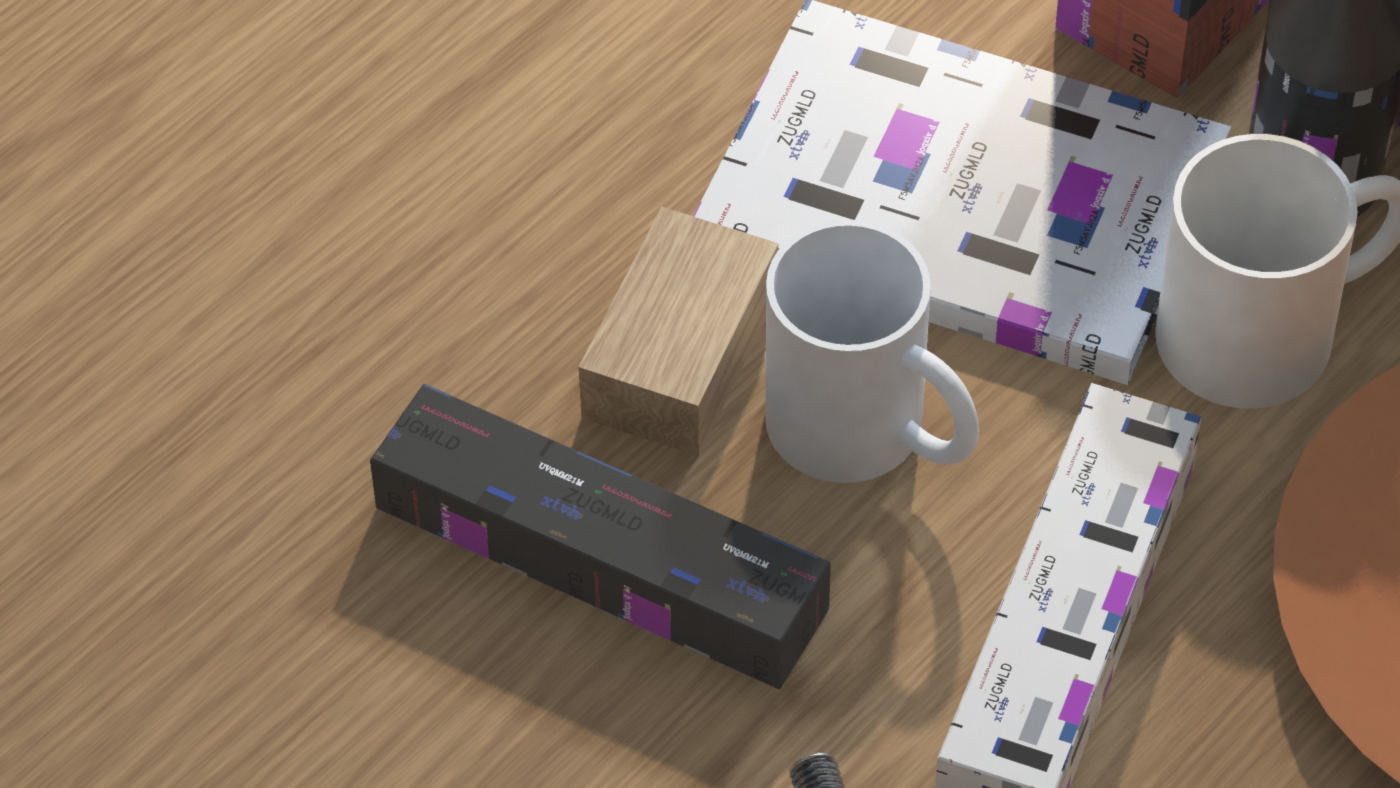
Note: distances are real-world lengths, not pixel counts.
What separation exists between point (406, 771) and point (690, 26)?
1.335ft

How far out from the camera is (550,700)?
5.514 feet

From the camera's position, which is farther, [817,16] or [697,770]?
[817,16]

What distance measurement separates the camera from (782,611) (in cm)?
166.1

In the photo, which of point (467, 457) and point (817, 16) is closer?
point (467, 457)

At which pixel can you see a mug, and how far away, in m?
(1262, 228), 1.777 m

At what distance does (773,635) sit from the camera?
5.427 ft

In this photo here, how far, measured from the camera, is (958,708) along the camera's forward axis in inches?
64.23

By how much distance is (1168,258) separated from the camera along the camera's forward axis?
1.732 metres

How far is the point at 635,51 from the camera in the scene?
1.880m

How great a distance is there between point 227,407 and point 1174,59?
0.446 m

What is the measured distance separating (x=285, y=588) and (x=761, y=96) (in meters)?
0.318

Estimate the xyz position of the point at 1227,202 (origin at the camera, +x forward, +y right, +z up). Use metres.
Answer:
(1.762, 0.224, 0.081)

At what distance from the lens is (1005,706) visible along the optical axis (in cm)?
163.1

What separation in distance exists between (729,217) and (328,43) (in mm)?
216

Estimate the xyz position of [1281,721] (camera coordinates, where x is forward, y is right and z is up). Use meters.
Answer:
(1.672, 0.235, -0.132)

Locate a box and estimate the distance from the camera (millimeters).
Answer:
(602, 535), 1683 millimeters

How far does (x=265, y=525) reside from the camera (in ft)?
5.680
